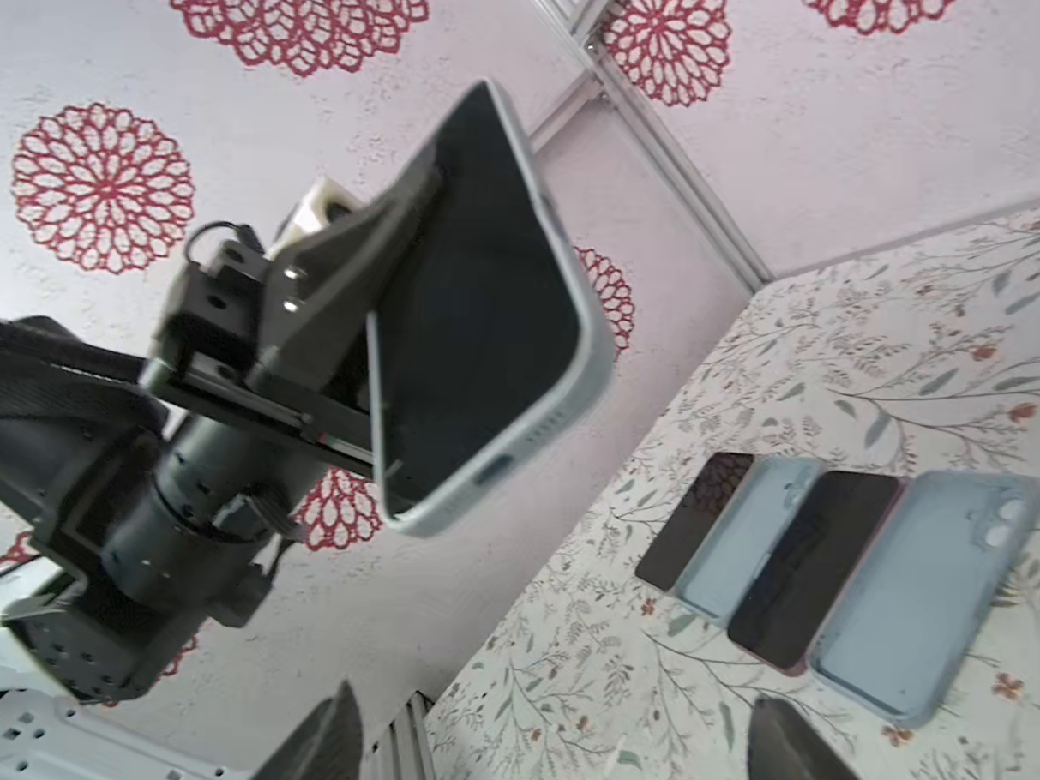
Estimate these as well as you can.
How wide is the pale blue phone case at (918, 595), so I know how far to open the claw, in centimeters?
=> It's about 7.5 cm across.
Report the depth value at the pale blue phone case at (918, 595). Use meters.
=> It's 0.333 m away.
